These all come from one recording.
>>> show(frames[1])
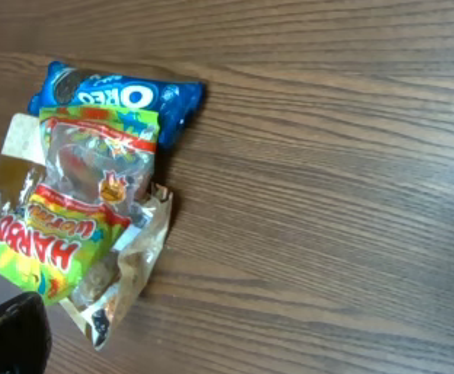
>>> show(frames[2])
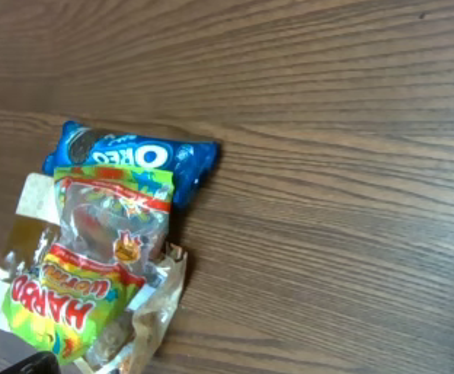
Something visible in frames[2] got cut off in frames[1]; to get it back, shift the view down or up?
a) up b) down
a
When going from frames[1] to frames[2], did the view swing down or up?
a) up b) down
a
